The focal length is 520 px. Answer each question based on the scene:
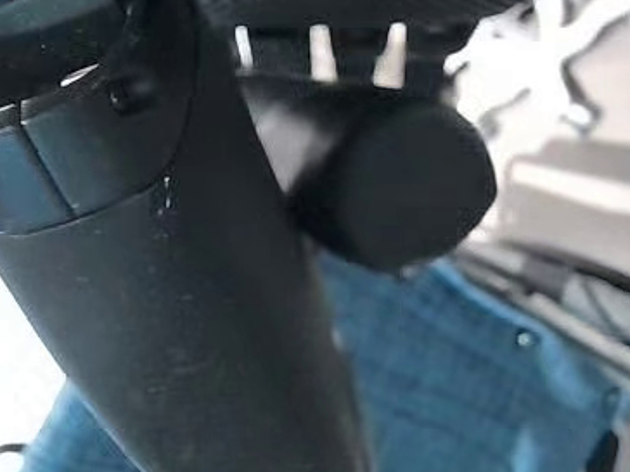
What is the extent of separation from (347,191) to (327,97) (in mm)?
18

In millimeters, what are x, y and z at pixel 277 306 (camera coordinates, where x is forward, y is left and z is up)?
(78, 6, -10)

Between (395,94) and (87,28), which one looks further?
(395,94)

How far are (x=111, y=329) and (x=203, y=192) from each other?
2.4 cm

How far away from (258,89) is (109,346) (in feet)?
0.171

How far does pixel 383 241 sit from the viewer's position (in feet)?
0.264

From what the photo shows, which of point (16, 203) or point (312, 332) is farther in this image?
point (312, 332)

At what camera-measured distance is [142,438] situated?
0.275 feet

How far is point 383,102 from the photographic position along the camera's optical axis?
0.078 metres

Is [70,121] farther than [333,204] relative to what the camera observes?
No

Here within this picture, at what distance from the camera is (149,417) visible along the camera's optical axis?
8.1cm

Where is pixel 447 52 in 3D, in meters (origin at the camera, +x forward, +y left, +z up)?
(0.105, -0.027, 0.038)

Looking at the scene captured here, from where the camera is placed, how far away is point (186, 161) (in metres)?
0.063

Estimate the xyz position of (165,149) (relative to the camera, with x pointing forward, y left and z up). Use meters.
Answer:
(0.061, 0.018, 0.010)

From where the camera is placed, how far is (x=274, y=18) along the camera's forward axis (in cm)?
7.6

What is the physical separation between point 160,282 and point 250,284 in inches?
0.49

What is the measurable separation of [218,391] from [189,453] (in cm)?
1.5

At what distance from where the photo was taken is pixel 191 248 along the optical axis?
6.7cm

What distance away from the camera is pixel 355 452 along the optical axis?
0.328ft

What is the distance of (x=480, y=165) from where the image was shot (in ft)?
0.274
